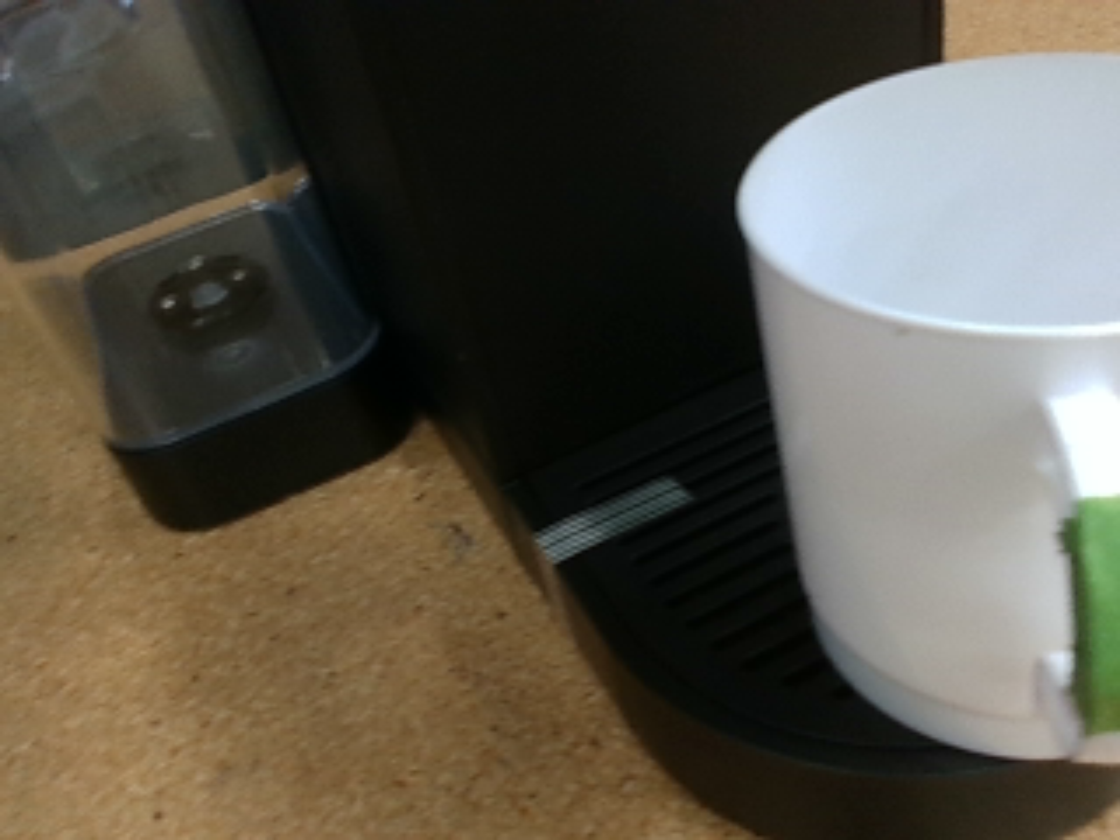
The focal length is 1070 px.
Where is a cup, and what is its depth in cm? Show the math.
Position in the image: (932, 218)
Edge pixels: (929, 68), (929, 733)
Apparent size = 733 - 68 = 665 px
True size ≈ 10.0 cm
Depth = focal length * true size / apparent size = 1070 * 10.0 / 665 = 16.1 cm
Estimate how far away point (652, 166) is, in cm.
20.7
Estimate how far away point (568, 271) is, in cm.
21.1
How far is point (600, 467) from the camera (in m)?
0.231
